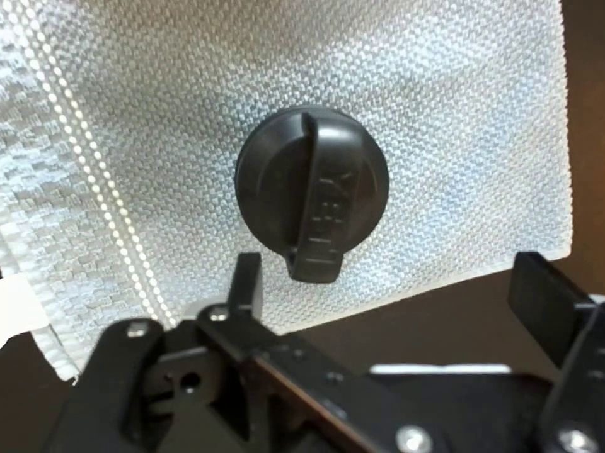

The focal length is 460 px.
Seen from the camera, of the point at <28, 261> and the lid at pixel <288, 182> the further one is the point at <28, 261>.
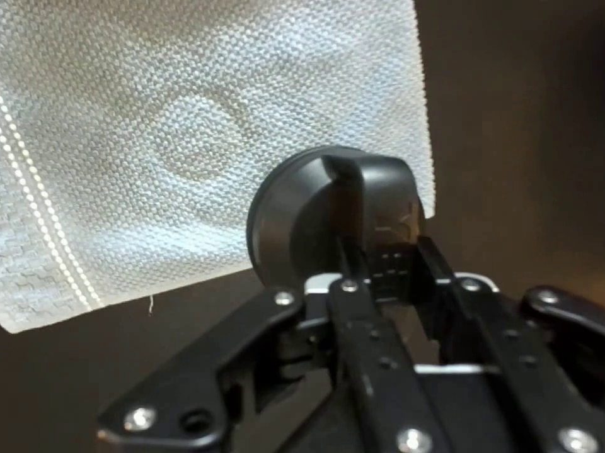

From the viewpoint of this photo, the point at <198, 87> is 30.1 cm away.
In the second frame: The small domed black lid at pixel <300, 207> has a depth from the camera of 20.0 cm.
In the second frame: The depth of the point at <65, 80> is 28.5 cm.
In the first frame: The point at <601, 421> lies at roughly 7.1 cm from the camera.
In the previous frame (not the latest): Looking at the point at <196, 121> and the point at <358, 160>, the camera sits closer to the point at <358, 160>.
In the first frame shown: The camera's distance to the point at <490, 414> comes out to 8.4 cm.
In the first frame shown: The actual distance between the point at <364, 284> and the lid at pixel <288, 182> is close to 11.7 cm.
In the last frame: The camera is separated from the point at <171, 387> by 8.9 cm.
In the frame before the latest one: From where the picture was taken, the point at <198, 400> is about 11.6 cm away.
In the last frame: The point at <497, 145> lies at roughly 35.3 cm from the camera.
